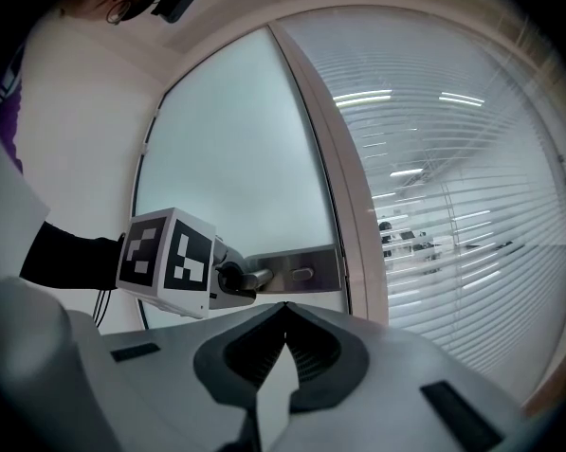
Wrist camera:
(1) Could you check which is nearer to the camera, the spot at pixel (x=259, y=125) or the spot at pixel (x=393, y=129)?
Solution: The spot at pixel (x=393, y=129), I think.
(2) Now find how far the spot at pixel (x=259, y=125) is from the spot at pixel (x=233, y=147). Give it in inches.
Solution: That's roughly 3.3 inches.
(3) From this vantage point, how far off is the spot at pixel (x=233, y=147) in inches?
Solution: Roughly 13.2 inches from the viewpoint.
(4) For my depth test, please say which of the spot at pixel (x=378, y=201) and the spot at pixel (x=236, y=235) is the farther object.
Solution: The spot at pixel (x=236, y=235) is deeper.
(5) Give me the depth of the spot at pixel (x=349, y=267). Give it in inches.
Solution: 7.9 inches.
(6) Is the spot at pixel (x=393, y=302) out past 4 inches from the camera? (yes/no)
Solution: yes
